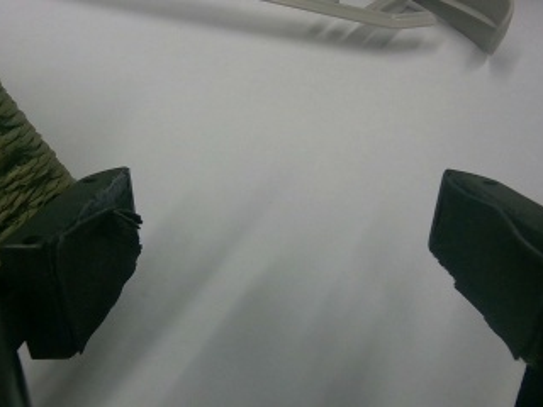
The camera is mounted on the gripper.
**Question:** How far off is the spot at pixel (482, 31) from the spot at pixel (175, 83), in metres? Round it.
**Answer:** 0.18 metres

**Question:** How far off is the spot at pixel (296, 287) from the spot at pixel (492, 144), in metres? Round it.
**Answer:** 0.12 metres

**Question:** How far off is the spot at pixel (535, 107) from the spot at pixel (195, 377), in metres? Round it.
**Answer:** 0.20 metres

